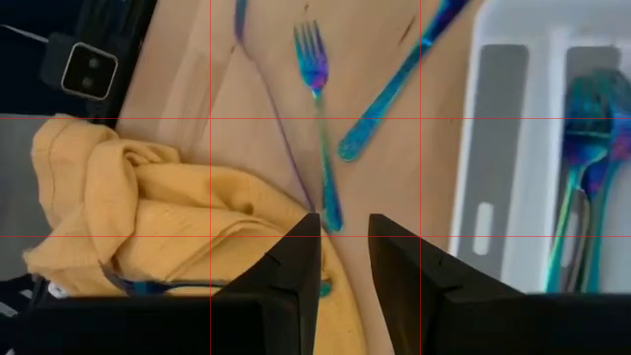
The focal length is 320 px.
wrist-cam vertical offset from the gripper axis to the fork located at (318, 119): up by 0.2 inches
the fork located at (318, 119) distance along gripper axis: 7.2 inches
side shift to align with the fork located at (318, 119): left by 0.3 inches
